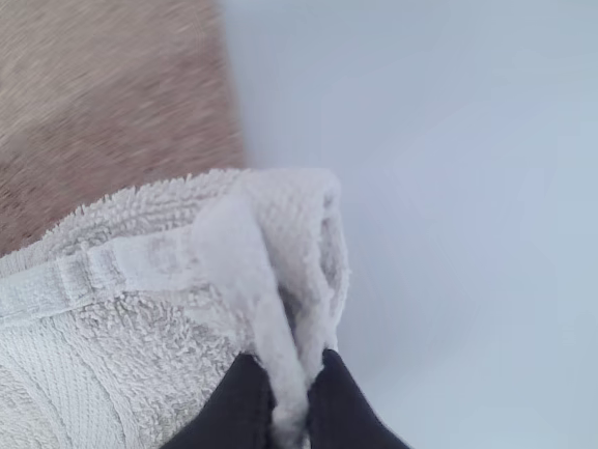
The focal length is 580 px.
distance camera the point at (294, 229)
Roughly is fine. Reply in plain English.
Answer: It's 3 inches away.
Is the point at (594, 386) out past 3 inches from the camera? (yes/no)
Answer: yes
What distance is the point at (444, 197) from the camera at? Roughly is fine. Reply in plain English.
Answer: I'd say 5 inches.
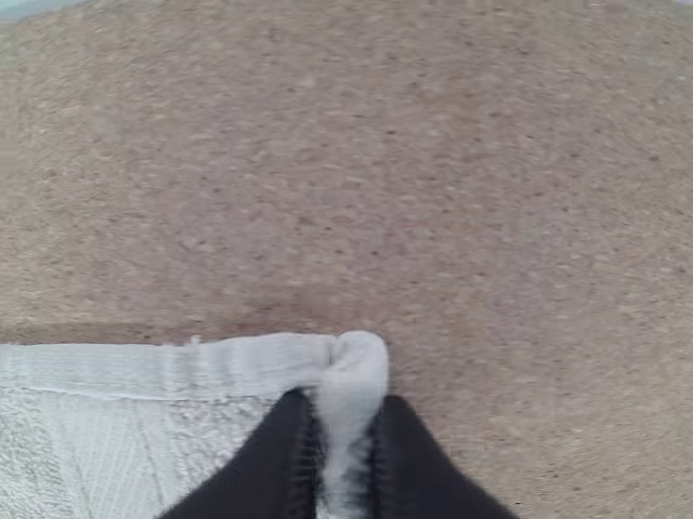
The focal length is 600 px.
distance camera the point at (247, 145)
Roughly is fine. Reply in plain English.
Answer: It's 4 inches away.
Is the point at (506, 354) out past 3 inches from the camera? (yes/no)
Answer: yes
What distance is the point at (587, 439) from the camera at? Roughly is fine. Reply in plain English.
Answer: I'd say 4 inches.
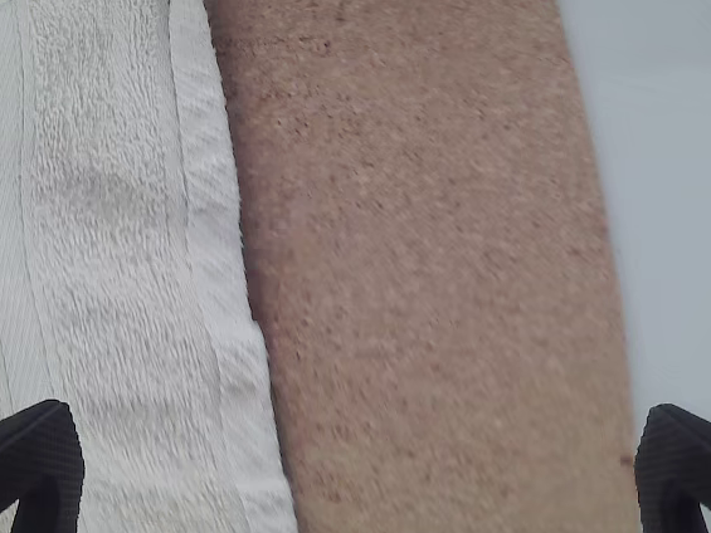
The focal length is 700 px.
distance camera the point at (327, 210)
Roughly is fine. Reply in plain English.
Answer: It's 7 inches away.
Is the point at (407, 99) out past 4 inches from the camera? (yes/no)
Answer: yes
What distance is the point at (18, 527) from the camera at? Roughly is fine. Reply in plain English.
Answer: I'd say 3 inches.
